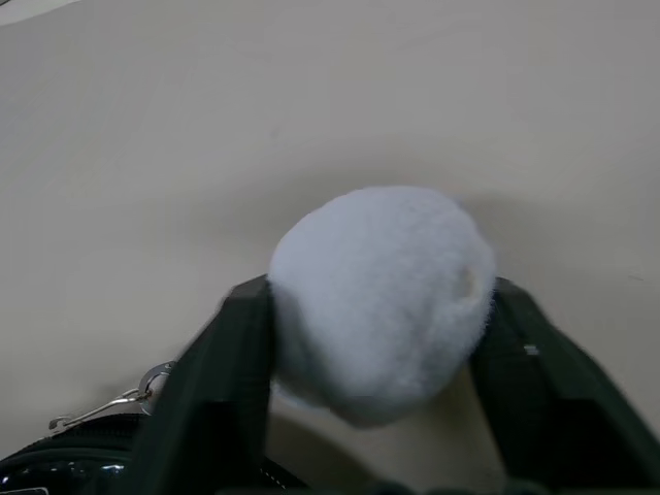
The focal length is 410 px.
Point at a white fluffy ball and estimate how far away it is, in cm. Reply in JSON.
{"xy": [376, 294], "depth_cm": 7.2}
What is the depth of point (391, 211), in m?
0.08
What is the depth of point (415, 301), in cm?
7.2
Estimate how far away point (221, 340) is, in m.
0.07
